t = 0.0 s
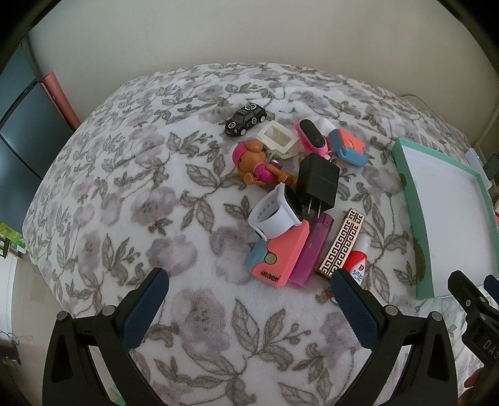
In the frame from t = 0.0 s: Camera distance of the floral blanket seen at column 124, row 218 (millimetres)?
About 225 mm.

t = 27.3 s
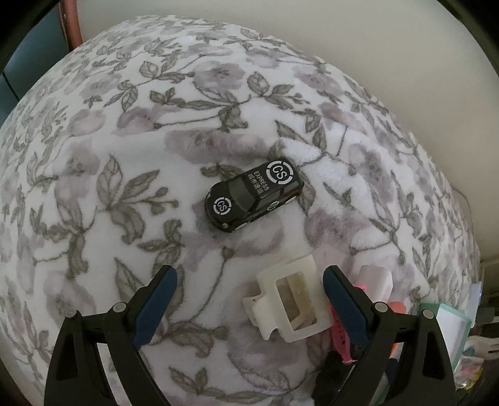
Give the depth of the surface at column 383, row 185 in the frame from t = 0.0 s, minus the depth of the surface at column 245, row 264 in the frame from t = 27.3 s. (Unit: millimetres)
82 mm.

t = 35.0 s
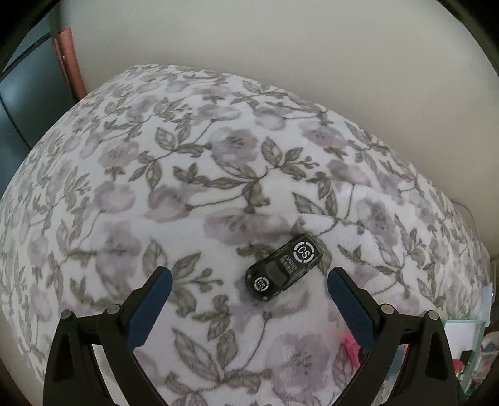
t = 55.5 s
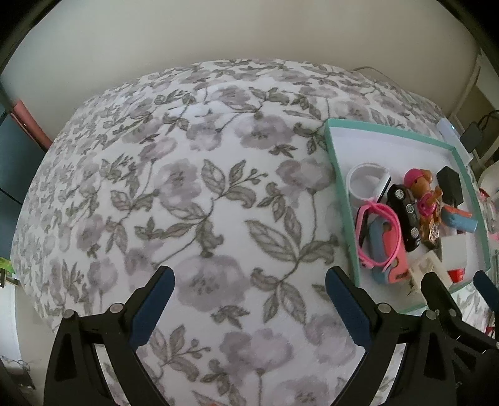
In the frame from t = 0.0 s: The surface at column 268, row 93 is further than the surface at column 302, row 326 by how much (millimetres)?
About 161 mm.

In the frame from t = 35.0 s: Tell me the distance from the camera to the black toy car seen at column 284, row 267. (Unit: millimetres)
About 146 mm.

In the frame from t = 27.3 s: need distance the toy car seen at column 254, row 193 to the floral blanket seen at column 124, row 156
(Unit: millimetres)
About 111 mm.

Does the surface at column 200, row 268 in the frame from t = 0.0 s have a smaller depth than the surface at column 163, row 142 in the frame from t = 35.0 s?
Yes.

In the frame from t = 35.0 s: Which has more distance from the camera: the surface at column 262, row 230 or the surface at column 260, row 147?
The surface at column 260, row 147.

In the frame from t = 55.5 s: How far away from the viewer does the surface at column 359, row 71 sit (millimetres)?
About 329 mm.

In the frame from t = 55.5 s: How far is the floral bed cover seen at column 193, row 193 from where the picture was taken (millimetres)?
About 217 mm.

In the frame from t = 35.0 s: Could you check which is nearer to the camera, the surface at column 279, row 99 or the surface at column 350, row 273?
The surface at column 350, row 273.

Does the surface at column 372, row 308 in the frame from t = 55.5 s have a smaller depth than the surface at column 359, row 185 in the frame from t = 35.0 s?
Yes.

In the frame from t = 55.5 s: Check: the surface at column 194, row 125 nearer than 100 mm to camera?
No.

